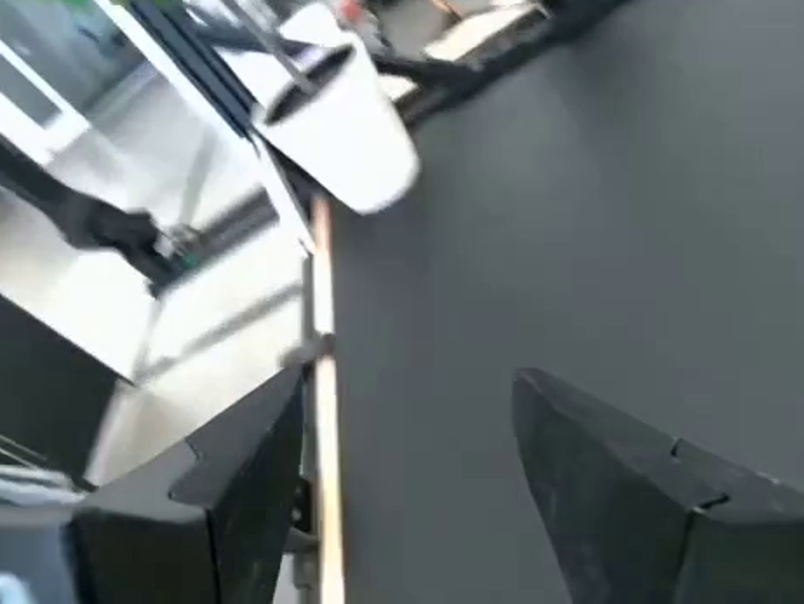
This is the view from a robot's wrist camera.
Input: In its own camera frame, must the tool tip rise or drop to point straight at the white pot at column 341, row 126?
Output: up
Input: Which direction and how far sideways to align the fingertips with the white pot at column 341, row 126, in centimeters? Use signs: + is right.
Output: -2.0
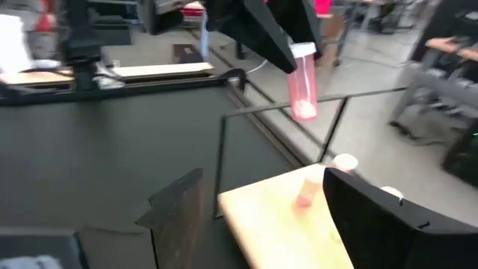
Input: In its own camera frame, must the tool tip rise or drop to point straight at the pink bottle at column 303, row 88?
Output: up
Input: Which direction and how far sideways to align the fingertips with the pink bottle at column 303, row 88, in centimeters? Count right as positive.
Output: 4.1
